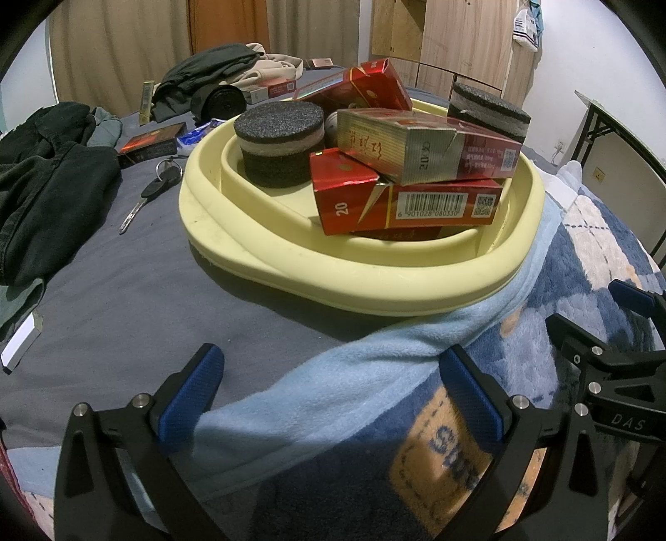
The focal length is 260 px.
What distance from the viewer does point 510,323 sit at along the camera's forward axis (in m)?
0.105

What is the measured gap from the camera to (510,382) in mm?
88

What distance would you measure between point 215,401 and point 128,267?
0.121 metres

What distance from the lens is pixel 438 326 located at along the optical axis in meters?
0.088

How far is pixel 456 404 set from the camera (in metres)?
0.081

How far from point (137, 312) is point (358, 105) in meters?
0.198

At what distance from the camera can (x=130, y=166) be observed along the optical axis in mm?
230

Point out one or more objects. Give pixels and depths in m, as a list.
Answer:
- dark box (150, 144): 0.218 m
- key (146, 196): 0.178 m
- pale yellow basin (354, 279): 0.085 m

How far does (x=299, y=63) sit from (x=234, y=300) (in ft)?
1.834

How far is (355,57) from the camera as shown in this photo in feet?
4.573

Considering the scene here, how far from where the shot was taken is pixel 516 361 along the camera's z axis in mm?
94

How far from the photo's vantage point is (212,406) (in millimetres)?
90

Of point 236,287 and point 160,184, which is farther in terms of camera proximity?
point 160,184

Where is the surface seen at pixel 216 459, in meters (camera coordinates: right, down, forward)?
(-0.038, 0.064, 0.064)

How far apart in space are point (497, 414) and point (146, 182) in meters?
0.308

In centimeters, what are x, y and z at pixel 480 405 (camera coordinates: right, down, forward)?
(4.9, 4.2, 6.4)

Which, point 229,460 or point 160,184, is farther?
point 160,184

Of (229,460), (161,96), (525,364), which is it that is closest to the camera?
(229,460)
